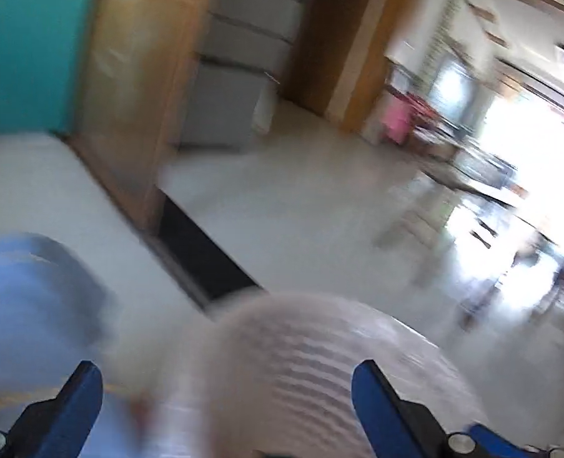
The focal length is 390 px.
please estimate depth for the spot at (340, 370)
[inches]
Maybe 14.7 inches.

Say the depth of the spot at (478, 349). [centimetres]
About 135.0 centimetres from the camera.

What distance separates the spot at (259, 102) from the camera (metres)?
The depth is 2.130 metres.

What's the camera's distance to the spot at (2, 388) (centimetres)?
Close to 19.1 centimetres.

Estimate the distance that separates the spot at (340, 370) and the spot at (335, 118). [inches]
About 170.1 inches, straight-line.

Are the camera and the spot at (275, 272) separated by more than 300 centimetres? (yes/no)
no

